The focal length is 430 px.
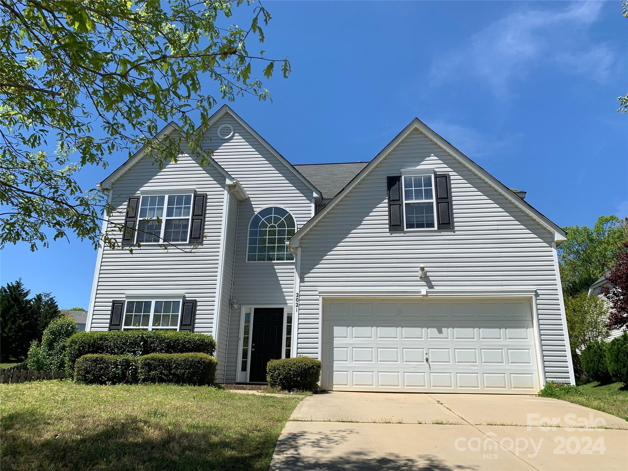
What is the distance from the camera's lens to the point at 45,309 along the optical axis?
21062mm

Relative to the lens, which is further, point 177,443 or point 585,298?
point 585,298

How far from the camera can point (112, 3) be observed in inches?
215

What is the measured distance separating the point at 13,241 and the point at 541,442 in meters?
8.09

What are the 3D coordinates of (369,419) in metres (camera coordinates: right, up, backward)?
(0.92, -3.04, -7.03)

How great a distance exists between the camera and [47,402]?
7.14m

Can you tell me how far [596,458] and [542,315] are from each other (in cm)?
663

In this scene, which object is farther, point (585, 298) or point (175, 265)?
point (585, 298)

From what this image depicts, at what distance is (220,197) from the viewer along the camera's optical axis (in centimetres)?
1410

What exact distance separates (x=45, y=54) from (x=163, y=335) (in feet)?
27.8

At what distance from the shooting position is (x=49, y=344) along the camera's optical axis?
12906 millimetres

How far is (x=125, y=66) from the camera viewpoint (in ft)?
14.2

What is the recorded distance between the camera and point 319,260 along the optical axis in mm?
12359

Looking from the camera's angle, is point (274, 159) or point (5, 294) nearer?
point (274, 159)

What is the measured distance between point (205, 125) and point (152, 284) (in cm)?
907

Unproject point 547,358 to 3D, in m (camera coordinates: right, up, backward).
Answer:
(5.98, -3.14, -10.90)

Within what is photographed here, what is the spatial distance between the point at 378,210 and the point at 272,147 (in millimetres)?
5025

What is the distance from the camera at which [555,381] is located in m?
10.8

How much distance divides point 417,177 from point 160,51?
911 centimetres

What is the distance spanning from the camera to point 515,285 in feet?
37.6

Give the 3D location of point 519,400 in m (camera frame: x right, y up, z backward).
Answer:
(4.64, -3.73, -9.62)

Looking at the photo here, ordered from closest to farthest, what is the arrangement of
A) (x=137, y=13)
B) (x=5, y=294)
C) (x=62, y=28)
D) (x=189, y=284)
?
(x=62, y=28) < (x=137, y=13) < (x=189, y=284) < (x=5, y=294)

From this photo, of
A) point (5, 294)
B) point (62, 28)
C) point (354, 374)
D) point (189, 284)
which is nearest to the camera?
point (62, 28)
